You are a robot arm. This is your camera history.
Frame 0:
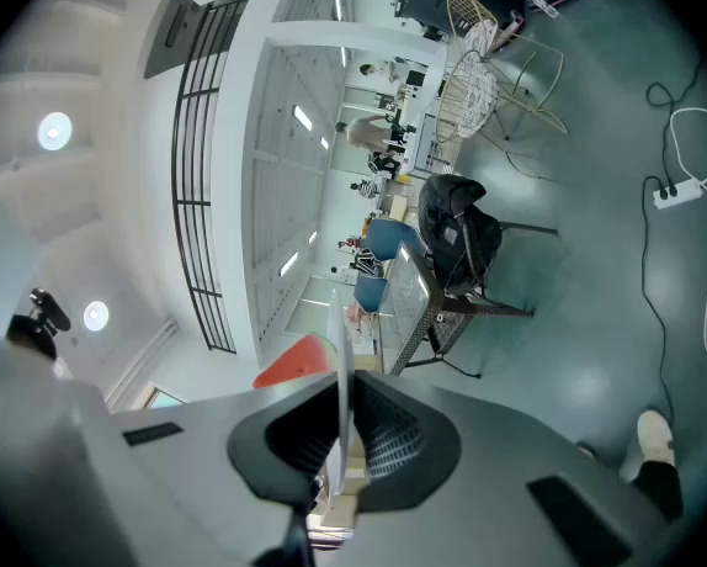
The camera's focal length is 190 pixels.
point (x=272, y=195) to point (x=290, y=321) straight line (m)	3.49
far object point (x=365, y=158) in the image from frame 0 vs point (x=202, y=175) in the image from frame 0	point (x=365, y=158) in the image from frame 0
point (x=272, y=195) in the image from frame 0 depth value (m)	3.28
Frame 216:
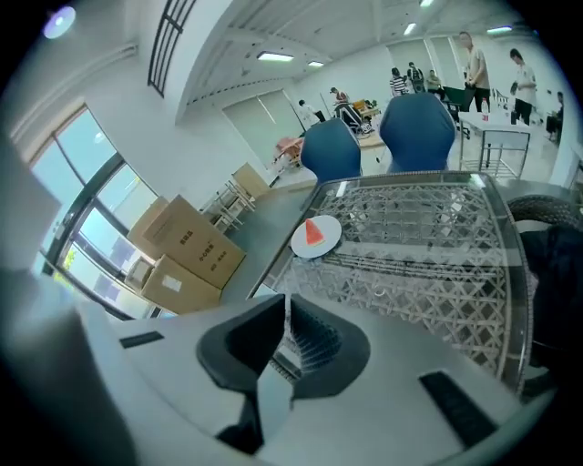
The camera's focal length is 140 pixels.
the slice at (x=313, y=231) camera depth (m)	0.37
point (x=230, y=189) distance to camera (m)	2.62
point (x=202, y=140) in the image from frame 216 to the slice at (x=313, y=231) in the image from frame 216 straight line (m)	3.58
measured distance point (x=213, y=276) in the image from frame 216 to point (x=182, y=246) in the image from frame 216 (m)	0.51
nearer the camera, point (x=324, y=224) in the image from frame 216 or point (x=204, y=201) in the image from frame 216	point (x=324, y=224) in the image from frame 216
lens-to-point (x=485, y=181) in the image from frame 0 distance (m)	1.22
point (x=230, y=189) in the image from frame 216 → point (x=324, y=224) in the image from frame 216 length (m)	2.73
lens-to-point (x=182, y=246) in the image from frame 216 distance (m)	1.23
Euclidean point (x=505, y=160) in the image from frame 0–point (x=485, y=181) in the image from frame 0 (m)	0.25
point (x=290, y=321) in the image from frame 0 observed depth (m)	5.28
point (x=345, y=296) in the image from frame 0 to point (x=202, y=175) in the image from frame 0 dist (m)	5.79
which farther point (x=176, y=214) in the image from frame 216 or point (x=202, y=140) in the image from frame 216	point (x=202, y=140) in the image from frame 216
